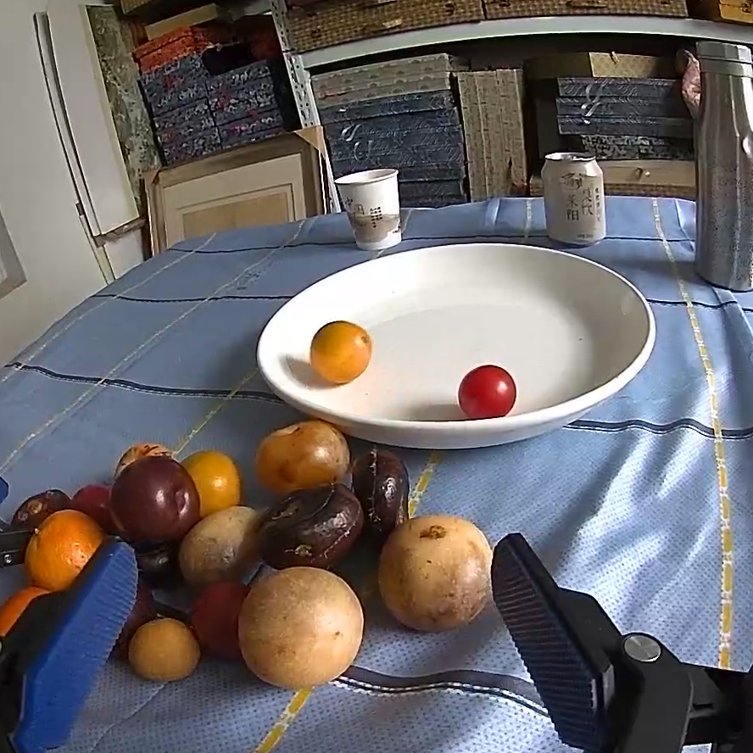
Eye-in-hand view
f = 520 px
Packing a shelf left to right in the order shown in the photo, does the paper cup go in before or after the small red fruit near x=489, y=388?
(a) after
(b) before

b

In a NumPy image array indexed as img[row, col] with row 0 at the top, is the row index of the paper cup smaller than that of the small orange fruit near x=338, y=354?
(a) no
(b) yes

b

With y measured upward from the image's bottom edge, is the y of the small orange fruit near x=338, y=354 less than the y of the paper cup?
(a) no
(b) yes

b

Which way would a fan aimed from the paper cup at the small red fruit near x=489, y=388 push the air, left or right as seen by the camera?
(a) left
(b) right

b

